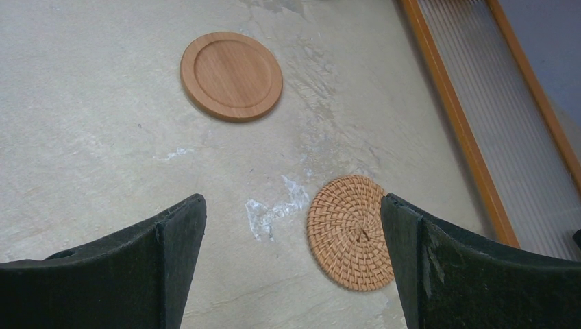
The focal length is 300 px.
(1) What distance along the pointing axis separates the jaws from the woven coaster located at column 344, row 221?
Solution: 0.044m
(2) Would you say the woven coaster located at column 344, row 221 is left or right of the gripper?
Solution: right
